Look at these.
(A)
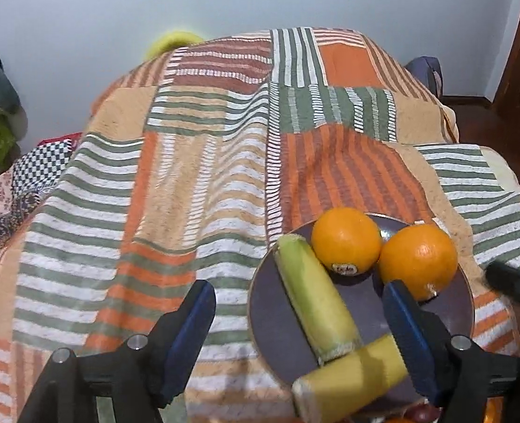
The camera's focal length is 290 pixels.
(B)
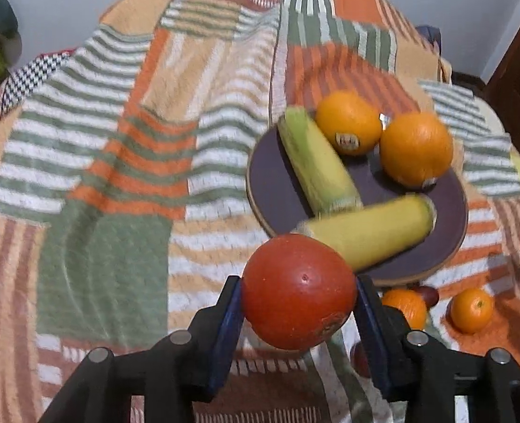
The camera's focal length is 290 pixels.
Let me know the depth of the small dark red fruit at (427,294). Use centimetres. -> Approximately 17 centimetres.
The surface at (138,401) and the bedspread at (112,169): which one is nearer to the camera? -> The surface at (138,401).
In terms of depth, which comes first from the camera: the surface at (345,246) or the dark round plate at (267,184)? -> The surface at (345,246).
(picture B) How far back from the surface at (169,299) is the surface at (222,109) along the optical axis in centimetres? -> Approximately 9 centimetres.
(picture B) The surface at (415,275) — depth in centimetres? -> Approximately 17 centimetres.
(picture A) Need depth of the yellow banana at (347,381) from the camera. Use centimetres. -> Approximately 15 centimetres.
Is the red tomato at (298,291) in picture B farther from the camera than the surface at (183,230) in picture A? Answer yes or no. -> No.
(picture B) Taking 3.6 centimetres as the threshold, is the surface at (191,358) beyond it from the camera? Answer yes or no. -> Yes.
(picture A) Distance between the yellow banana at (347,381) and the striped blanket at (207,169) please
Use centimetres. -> Approximately 29 centimetres.
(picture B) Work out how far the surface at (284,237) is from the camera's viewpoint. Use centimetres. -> Approximately 11 centimetres.
